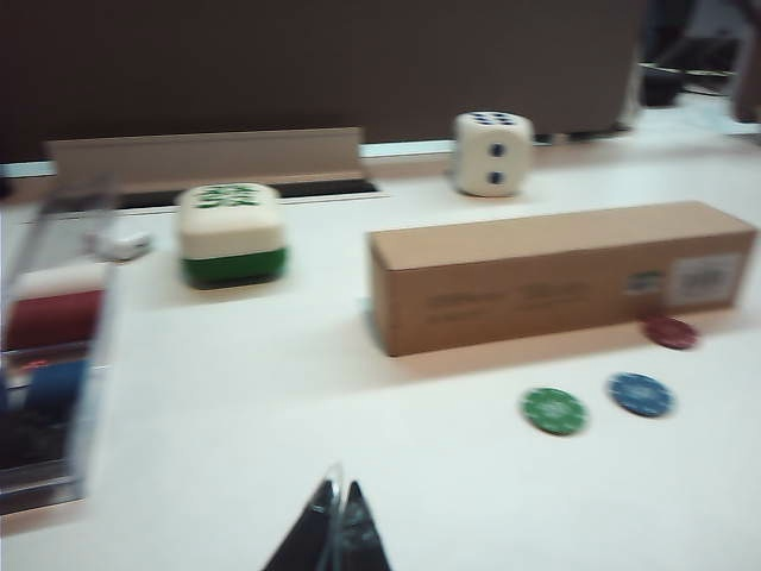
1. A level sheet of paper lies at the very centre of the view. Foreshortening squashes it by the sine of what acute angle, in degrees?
Around 30 degrees.
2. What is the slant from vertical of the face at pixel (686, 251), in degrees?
Around 4 degrees.
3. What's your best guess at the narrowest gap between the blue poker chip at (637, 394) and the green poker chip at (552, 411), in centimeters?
Around 2.5 cm.
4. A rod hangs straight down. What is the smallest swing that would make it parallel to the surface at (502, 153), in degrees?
Around 4 degrees.
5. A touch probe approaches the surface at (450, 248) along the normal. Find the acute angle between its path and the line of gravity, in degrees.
Around 0 degrees.
